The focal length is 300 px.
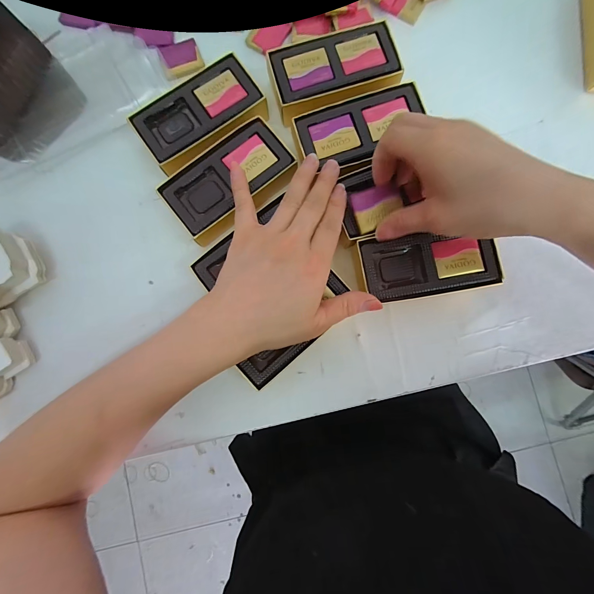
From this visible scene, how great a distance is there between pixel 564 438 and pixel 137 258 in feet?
4.276

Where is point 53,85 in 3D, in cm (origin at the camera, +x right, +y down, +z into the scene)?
(-24.4, -21.2, 29.9)

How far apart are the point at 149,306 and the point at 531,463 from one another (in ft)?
4.021

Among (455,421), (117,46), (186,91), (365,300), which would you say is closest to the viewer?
(365,300)

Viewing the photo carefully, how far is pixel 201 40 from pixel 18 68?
0.167m

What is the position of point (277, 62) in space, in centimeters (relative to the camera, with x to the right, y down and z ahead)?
(-1.8, -21.2, 26.9)

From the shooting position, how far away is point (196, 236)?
0.839 feet

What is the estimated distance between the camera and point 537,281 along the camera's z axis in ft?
0.919

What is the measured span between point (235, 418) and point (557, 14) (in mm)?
508

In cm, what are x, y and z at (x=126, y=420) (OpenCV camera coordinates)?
(-12.0, 8.7, 21.1)

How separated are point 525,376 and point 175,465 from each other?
3.884ft

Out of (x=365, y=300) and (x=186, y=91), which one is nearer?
(x=365, y=300)

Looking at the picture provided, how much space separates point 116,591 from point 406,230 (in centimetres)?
126.5

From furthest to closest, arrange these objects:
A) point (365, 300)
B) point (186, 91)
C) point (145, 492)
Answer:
point (145, 492) → point (186, 91) → point (365, 300)

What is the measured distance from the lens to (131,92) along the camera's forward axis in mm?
294

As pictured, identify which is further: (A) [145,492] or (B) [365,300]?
(A) [145,492]

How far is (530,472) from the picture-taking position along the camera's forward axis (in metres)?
0.942

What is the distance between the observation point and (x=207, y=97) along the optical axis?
0.267 metres

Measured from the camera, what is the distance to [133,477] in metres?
0.942

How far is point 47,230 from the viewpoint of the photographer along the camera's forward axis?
0.276 meters

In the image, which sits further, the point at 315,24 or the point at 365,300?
the point at 315,24

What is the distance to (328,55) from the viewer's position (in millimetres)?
269

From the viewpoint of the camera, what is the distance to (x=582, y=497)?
3.048ft
